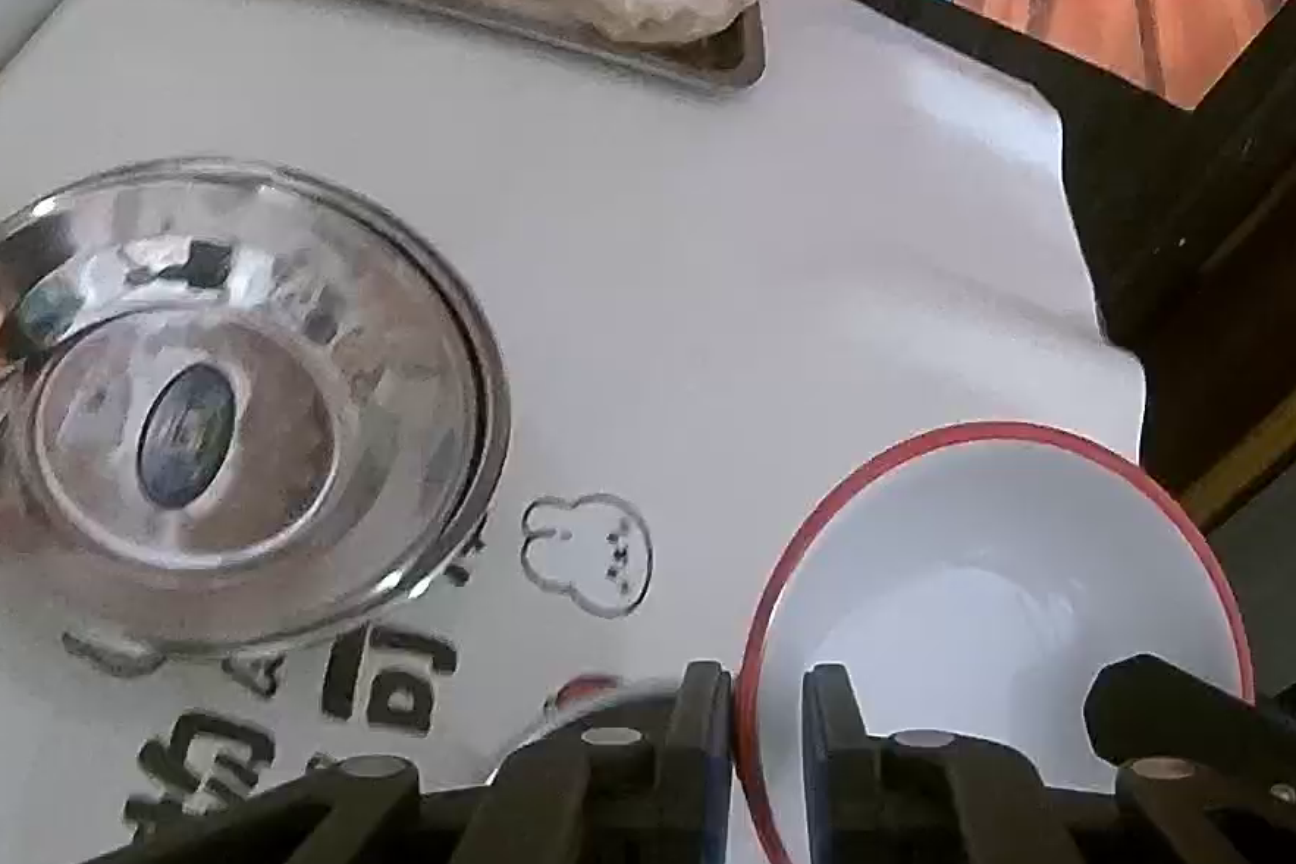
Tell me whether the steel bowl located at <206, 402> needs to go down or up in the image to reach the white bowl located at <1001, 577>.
down
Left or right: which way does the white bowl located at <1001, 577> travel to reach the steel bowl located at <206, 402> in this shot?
left
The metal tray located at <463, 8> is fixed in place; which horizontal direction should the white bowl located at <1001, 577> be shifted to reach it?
left
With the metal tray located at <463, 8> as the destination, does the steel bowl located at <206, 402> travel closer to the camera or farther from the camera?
farther
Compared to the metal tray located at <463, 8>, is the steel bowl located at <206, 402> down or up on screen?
down
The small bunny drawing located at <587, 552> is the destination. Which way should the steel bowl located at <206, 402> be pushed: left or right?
right
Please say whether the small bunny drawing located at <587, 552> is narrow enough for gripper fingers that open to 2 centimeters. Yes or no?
No
